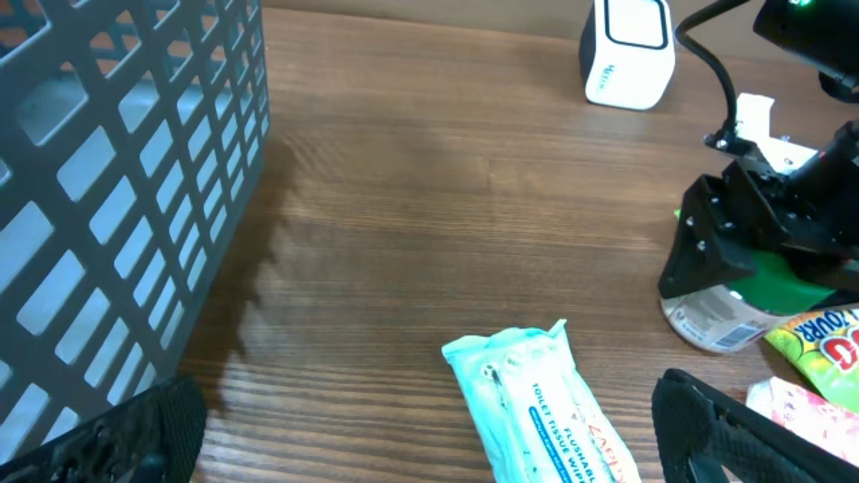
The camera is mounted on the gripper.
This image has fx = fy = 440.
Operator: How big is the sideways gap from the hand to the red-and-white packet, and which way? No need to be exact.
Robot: 23cm to the right
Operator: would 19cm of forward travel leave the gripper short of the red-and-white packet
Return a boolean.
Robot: false
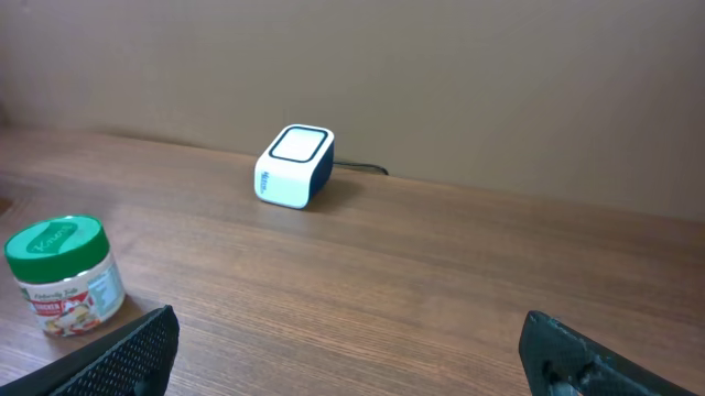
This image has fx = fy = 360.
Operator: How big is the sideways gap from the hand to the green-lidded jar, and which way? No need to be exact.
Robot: 22cm to the left
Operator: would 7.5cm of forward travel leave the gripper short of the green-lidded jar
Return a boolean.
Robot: true
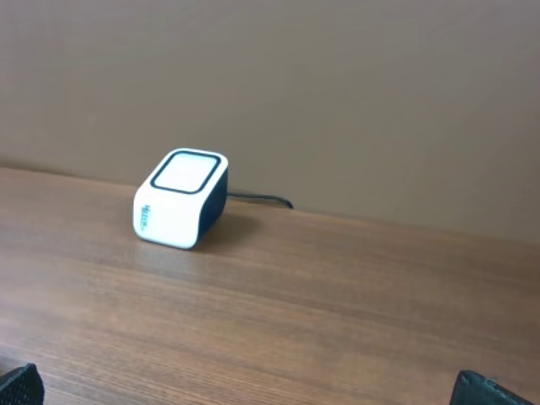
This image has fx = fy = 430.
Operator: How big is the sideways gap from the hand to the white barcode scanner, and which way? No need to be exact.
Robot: 8cm to the left
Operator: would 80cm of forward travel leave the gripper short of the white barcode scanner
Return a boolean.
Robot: false
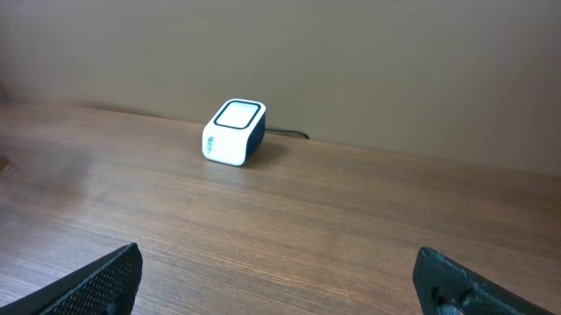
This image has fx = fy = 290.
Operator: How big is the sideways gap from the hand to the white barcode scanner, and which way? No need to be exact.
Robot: 8cm to the left
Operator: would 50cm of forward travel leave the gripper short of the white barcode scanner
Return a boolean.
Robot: false
